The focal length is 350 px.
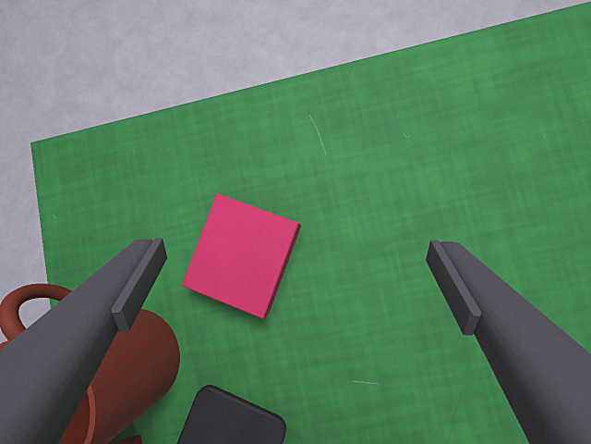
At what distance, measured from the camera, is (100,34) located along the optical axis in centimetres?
112.6

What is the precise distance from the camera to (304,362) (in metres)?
0.268

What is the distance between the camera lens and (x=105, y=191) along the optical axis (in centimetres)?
29.8

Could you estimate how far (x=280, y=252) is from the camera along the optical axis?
0.827 ft

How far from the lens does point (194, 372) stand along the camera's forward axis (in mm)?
276

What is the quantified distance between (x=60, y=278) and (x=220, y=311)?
142mm

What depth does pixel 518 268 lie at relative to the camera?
25.8 cm

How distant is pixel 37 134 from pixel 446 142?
128.7cm

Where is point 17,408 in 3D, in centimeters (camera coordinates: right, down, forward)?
(-3.8, 2.5, 4.7)

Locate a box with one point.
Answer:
(241, 255)

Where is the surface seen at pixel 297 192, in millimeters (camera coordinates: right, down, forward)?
(2, -23, 280)

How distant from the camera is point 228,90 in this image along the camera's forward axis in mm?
1061

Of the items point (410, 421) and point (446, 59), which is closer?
point (410, 421)

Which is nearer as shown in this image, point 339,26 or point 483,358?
point 483,358

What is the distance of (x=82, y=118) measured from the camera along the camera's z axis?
110.5cm

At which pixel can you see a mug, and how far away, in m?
[120, 375], 0.204 m

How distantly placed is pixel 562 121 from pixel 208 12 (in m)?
1.117

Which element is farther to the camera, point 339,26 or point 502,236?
point 339,26

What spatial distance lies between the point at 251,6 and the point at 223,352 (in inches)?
43.82
